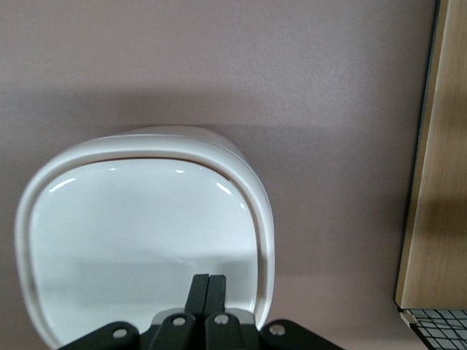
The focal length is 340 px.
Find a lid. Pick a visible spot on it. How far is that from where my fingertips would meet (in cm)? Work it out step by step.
Where the fingertips would meet: pixel (212, 285), depth ≈ 15.5 cm
Lid: pixel (129, 215), depth ≈ 16.2 cm
Forward = object depth - fingertip depth = 16.2 - 15.5 = 0.7 cm
Right of the fingertips ≈ -4.0 cm
Down from the fingertips ≈ -3.2 cm
Straight-line distance = √(forward² + right² + down²) = √(0.7² + (-4.0)² + (-3.2)²) = 5.2 cm
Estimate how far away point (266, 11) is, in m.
0.273
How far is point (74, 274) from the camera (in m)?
0.168
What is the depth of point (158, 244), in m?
0.166
